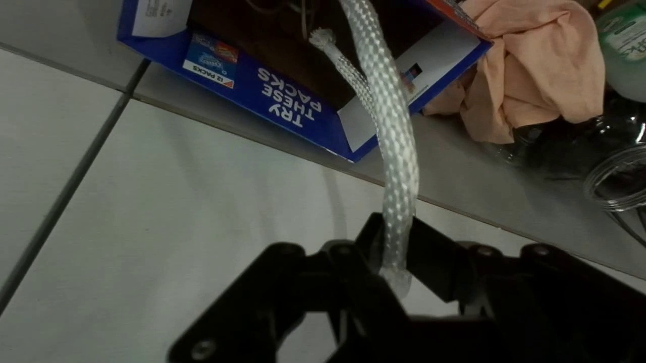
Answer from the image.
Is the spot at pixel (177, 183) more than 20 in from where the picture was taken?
nope
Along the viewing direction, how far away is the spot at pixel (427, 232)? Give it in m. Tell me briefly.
The spot at pixel (427, 232) is at a depth of 0.152 m.
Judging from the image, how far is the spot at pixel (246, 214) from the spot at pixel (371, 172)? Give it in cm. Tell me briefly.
The distance from the spot at pixel (246, 214) to the spot at pixel (371, 172) is 17.8 cm.
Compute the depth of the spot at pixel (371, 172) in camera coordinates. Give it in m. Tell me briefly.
The range from the camera to the spot at pixel (371, 172) is 0.431 m.
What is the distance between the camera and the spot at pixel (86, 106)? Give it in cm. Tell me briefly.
The spot at pixel (86, 106) is at a depth of 30.2 cm.
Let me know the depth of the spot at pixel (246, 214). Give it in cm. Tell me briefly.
The spot at pixel (246, 214) lies at roughly 30.3 cm from the camera.
